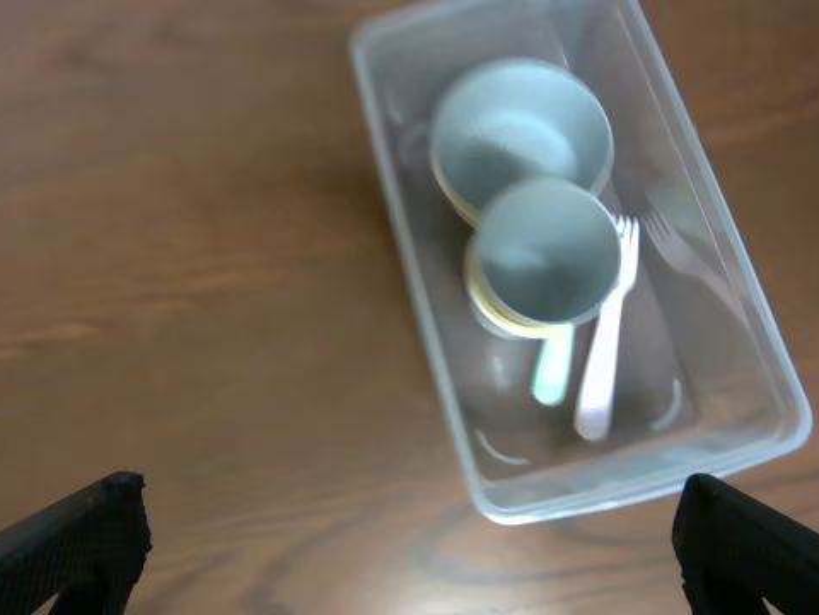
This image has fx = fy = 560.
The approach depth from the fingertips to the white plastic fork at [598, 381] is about 26 centimetres.
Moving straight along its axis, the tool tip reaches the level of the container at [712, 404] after 25 centimetres.
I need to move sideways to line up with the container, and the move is 22 centimetres to the right.
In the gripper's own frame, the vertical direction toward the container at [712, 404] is down.
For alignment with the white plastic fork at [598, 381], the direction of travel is right.
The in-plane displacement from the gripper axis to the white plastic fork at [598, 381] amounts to 14 centimetres to the right and 15 centimetres down.
